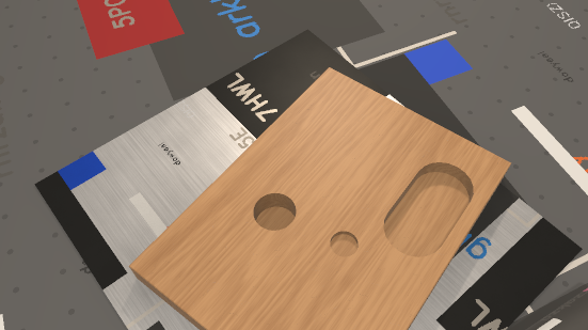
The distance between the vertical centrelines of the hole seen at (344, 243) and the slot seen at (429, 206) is 0.06 metres.
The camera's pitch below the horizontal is 55°.
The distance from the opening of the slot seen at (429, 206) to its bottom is 0.01 metres.
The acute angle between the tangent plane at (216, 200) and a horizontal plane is 0°.
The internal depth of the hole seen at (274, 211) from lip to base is 0.02 metres.
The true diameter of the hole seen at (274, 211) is 0.03 metres.
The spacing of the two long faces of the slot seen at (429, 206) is 0.04 metres.
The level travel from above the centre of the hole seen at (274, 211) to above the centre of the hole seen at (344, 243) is 0.05 metres.
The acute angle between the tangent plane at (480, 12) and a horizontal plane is 0°.
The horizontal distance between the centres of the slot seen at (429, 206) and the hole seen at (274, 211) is 0.10 metres.
